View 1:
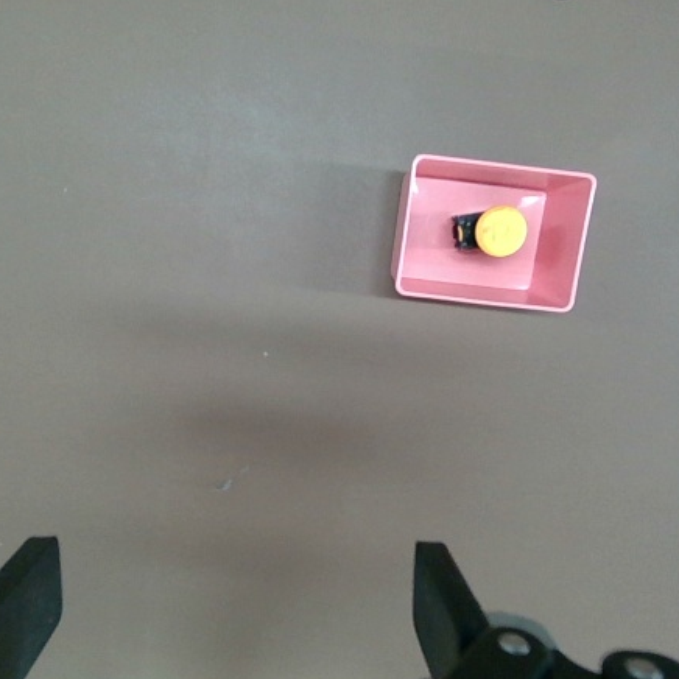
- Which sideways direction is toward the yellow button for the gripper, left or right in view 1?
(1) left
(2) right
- 2
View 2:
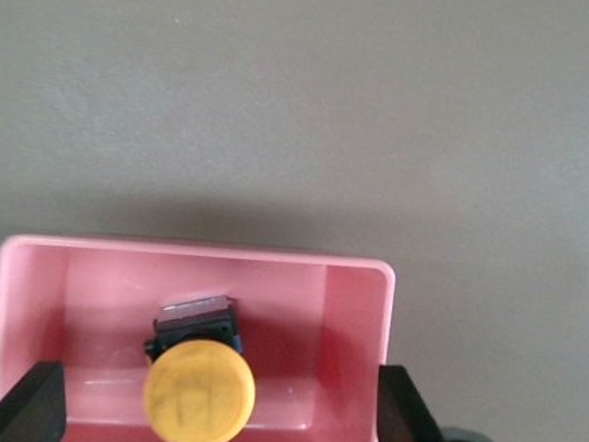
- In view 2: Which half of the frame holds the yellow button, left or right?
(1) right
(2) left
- 2
